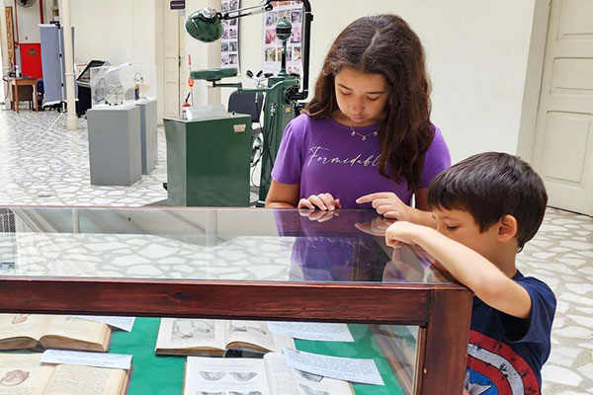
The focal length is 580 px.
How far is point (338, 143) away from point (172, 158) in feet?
9.51

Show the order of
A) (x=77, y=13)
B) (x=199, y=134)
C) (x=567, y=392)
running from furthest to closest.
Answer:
(x=77, y=13) > (x=199, y=134) > (x=567, y=392)

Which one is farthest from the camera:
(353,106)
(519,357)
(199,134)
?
(199,134)

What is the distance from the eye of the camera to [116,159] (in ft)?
18.1

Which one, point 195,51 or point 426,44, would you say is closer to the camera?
point 426,44

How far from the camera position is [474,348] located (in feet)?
3.47

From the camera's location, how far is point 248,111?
648cm

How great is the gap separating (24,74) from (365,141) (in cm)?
1520

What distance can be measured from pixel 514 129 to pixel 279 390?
418 cm

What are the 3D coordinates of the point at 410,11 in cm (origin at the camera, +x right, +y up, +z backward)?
(107, 175, -542)

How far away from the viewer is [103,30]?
1213 centimetres

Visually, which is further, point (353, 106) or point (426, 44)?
point (426, 44)

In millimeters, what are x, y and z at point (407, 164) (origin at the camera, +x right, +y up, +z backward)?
(270, 80, -1402)

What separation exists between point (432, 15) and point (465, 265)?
4882 millimetres

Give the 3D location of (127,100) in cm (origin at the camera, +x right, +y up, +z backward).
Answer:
(-181, 104, -618)

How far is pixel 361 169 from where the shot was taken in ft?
4.69

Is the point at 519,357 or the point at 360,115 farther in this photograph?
the point at 360,115

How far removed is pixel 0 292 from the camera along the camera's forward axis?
76 centimetres

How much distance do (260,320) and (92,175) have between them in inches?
205

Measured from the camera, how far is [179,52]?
1080cm

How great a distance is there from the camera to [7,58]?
49.3ft

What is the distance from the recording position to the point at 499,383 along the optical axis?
3.52 feet

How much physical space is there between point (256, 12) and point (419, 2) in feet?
7.74
